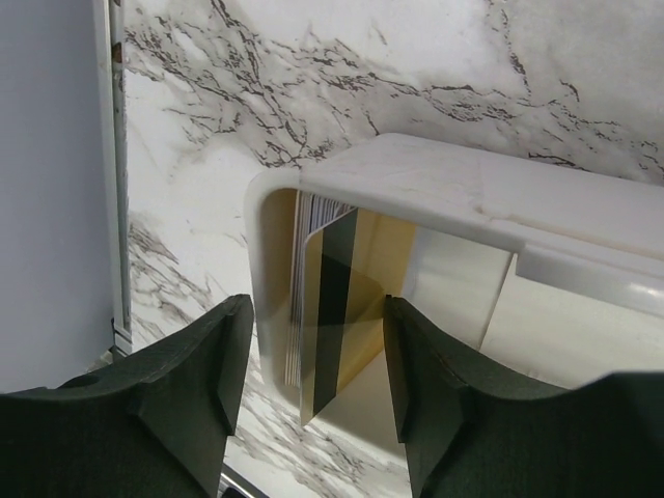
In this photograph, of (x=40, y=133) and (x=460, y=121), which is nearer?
(x=460, y=121)

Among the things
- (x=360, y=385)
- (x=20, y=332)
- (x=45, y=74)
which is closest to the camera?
(x=360, y=385)

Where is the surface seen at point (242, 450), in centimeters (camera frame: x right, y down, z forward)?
(-8.1, 17.1, 35.1)

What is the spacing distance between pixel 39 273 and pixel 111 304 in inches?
3.65

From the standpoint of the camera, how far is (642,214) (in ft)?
0.302

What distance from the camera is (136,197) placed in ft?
0.762

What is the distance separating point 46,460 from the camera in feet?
0.160

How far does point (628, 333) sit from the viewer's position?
0.139m

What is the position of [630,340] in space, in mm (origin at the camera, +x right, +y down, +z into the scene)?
(103, 30, 140)

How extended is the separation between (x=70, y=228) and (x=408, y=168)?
0.912 ft

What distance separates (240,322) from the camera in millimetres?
130

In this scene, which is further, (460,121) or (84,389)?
(460,121)

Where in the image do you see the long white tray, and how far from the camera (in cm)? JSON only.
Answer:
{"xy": [436, 187], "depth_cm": 9.3}

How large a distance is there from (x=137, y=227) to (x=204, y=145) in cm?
9.2

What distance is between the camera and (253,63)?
0.154 m

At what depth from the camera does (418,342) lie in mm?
97

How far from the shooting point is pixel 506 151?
0.129 m
